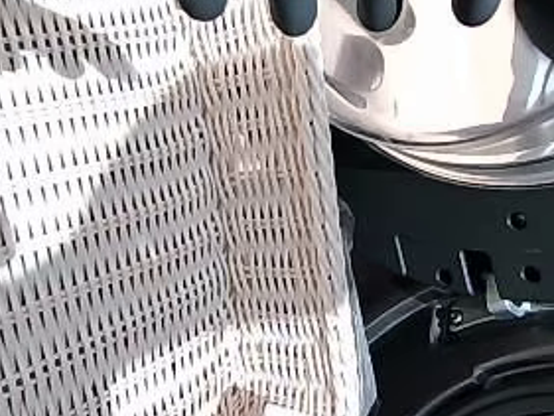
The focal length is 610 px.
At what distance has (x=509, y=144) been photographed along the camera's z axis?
32.1 centimetres

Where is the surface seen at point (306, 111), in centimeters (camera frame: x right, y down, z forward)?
(1.5, -4.7, 29.5)

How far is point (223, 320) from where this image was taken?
13.18 inches

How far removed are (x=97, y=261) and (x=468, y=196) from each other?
204mm

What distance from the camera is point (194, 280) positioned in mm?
319

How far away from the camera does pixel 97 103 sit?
0.902 ft

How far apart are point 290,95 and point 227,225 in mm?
80

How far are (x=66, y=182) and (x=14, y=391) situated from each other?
0.285ft

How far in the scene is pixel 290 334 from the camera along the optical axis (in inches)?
13.16

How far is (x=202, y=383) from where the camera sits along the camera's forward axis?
32.7cm

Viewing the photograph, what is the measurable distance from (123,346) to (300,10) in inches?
7.32

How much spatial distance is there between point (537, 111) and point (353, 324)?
0.474ft

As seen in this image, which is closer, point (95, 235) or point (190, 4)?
point (190, 4)

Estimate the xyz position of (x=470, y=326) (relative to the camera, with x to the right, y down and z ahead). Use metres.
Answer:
(0.127, 0.077, 0.402)

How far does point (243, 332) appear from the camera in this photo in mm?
344

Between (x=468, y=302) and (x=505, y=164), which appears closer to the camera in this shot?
(x=505, y=164)

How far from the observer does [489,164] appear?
33.2 centimetres

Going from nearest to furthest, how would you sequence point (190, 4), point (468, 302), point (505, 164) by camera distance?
point (190, 4), point (505, 164), point (468, 302)

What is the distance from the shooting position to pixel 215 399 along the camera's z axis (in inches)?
13.15

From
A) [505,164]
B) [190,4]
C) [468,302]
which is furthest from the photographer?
[468,302]

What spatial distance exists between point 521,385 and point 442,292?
71 millimetres

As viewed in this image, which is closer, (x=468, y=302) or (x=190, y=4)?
(x=190, y=4)

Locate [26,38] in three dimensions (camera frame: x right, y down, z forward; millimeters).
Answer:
(-100, -68, 250)
